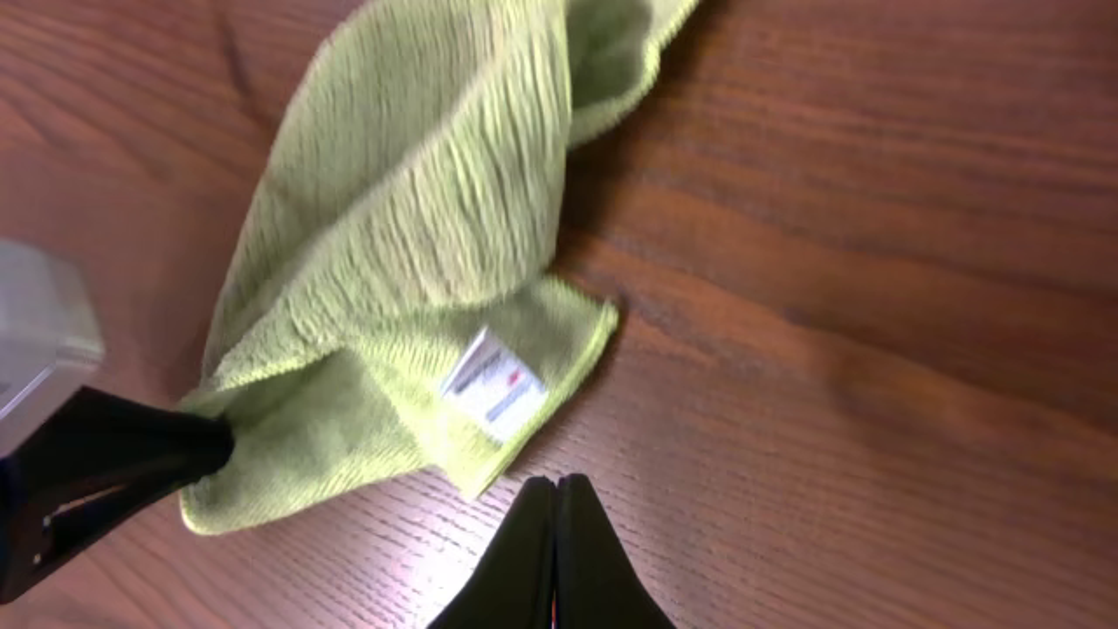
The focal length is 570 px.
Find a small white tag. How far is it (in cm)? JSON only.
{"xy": [491, 385], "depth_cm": 18.1}
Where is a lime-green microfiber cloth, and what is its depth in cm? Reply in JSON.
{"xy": [397, 243], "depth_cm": 17.2}
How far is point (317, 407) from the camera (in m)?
0.206
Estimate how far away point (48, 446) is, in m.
0.172
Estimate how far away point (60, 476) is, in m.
0.168
